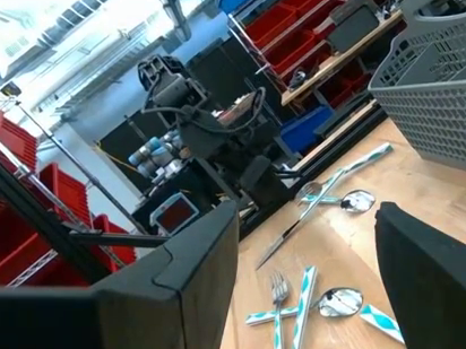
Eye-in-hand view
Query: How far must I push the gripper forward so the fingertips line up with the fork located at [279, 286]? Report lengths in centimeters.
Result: Roughly 31.1 centimeters ahead of the tips.
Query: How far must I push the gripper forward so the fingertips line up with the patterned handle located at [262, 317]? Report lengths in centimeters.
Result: Roughly 26.2 centimeters ahead of the tips.
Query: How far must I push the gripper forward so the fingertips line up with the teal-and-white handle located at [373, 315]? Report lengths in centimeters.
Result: Roughly 16.6 centimeters ahead of the tips.
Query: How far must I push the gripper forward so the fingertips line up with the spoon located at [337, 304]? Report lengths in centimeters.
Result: Roughly 21.2 centimeters ahead of the tips.
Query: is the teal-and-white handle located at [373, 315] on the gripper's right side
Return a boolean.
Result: true
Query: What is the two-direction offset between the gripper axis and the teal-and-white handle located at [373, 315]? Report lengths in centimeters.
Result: You'd move 8.1 centimeters to the right and 20.3 centimeters down.
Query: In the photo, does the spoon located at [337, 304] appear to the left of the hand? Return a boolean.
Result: false
